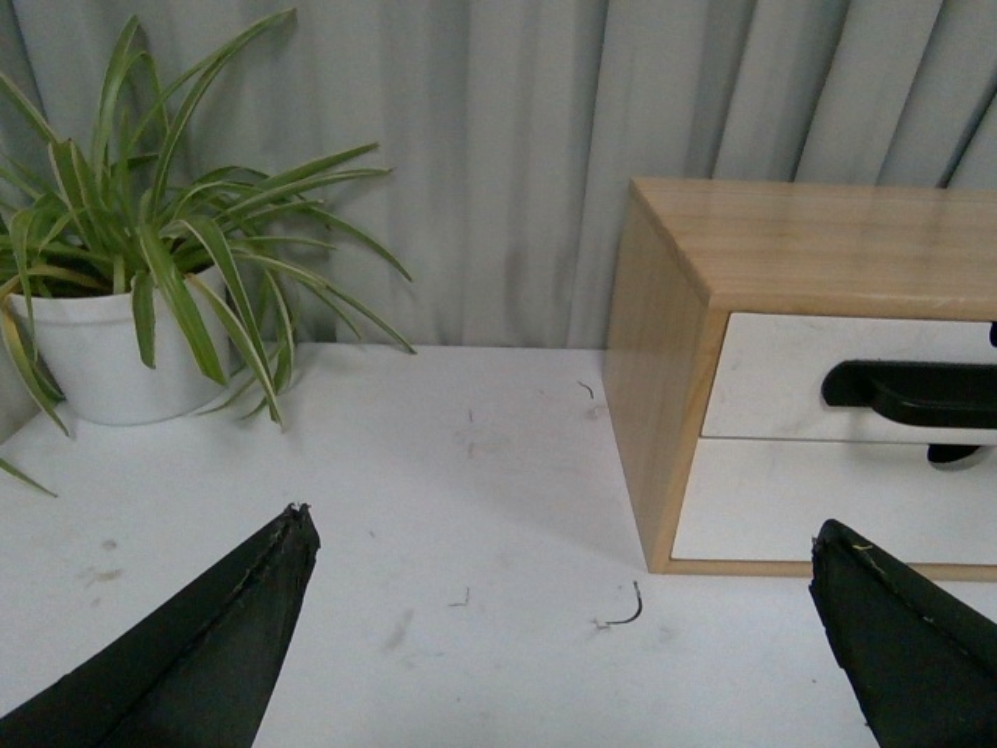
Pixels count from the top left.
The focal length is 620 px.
Approach-axis distance from fingertips to the handle, please. A rough figure will do.

About 8 inches

teleop check: sideways distance from claw to the handle? A rough figure will do.

Right 8 inches

